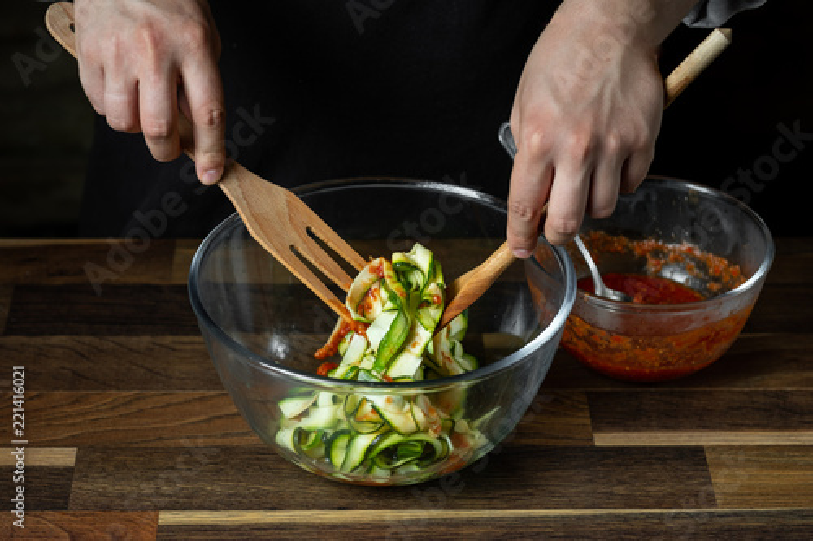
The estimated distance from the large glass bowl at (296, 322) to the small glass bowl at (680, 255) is 27.7 centimeters.
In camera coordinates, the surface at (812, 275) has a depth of 104.8 centimeters.
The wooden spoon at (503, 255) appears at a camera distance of 86.2 centimeters.
